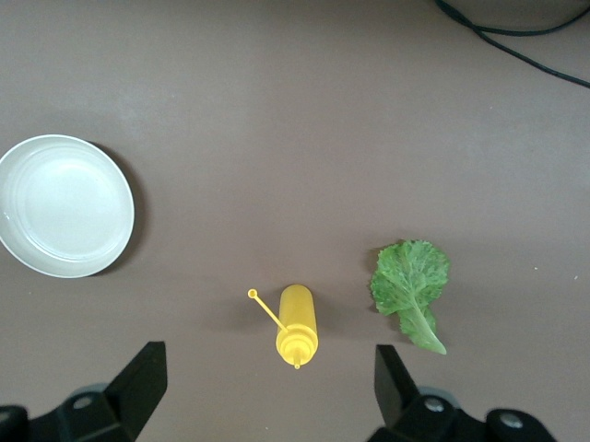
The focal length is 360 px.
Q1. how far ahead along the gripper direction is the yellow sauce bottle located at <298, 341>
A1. 0.213 meters

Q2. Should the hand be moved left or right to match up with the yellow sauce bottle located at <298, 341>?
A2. right

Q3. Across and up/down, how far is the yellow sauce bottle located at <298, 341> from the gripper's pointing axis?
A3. right: 0.014 meters; down: 0.094 meters

